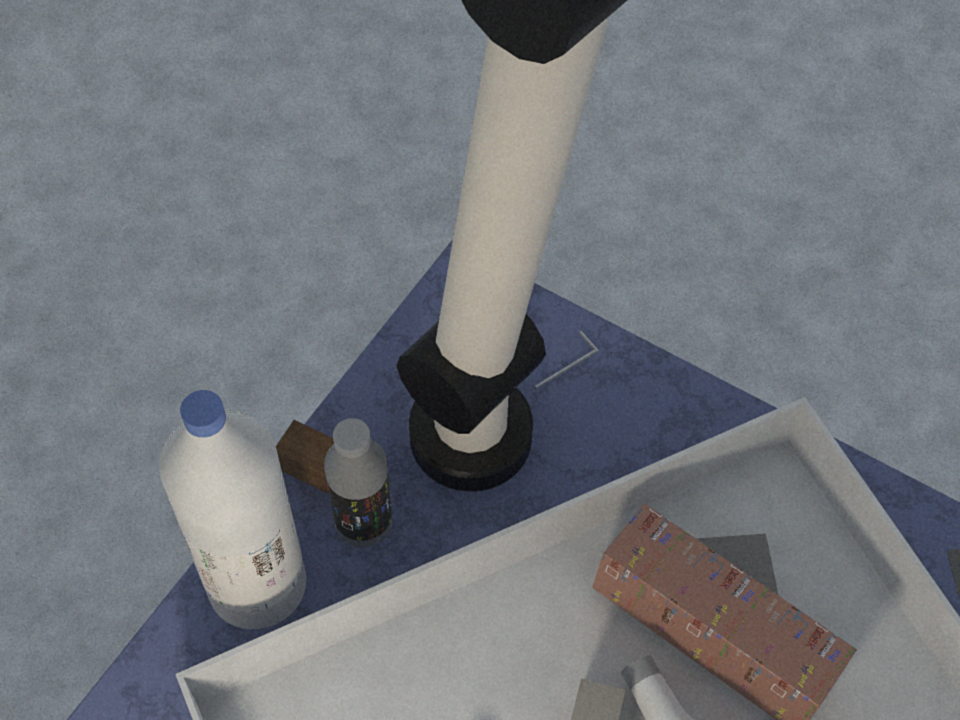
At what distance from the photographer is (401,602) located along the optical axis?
1.213 m

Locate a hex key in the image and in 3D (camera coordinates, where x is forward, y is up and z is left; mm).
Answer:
(572, 364), at (1372, -4, -90)

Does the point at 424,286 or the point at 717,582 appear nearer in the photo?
the point at 717,582

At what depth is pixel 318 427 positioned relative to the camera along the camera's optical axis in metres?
1.336

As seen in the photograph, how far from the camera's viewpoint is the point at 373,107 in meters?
2.457

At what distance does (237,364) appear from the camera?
217.5 cm

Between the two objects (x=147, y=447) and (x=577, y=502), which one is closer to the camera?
(x=577, y=502)

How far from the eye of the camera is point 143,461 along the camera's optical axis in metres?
2.083

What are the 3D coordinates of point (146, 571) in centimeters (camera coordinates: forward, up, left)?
(199.1, -30.0, 47.3)

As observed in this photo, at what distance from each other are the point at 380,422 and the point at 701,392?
0.312 m

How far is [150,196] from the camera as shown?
2.348 metres

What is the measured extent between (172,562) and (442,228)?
0.706 m

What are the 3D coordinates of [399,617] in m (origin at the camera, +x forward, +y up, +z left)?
(1.233, -0.226, 0.071)

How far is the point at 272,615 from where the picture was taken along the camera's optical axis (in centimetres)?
121.4

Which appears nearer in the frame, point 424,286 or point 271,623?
point 271,623

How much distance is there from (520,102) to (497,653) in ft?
1.823

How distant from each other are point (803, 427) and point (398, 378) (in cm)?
38.7

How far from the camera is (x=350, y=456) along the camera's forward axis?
1.146m
